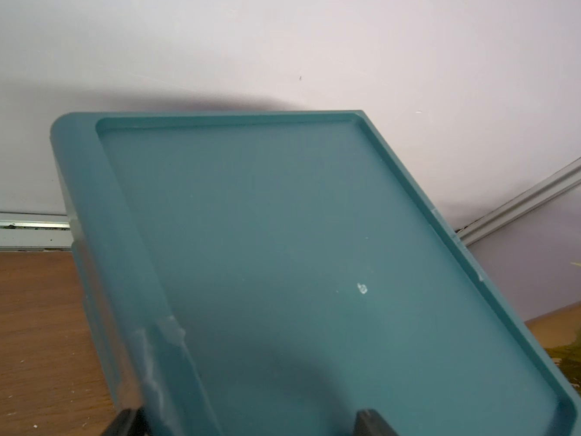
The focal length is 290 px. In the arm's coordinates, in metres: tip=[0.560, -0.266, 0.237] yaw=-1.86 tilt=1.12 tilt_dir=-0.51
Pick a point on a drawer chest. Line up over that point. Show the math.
Drawer chest: at (290, 261)
Spot straight below the gripper: (255, 405)
Error right in the picture ≈ 0.014 m
Error up in the picture ≈ 0.051 m
Picture right, in the arm's axes = (cos(yaw), sin(yaw)) = (cos(-1.86), sin(-1.86)) = (-0.285, -0.958)
Picture up, in the arm's axes = (-sin(yaw), cos(yaw)) = (0.958, -0.285)
Move = error right * picture right + error up * picture up = 0.014 * (-0.285, -0.958) + 0.051 * (0.958, -0.285) = (0.045, -0.028) m
New position = tip + move = (0.560, -0.266) + (0.045, -0.028) = (0.605, -0.294) m
Distance to move = sqrt(0.045^2 + (-0.028)^2) = 0.053 m
Lined up to begin with (within 0.02 m)? 0.053 >= 0.02, so no
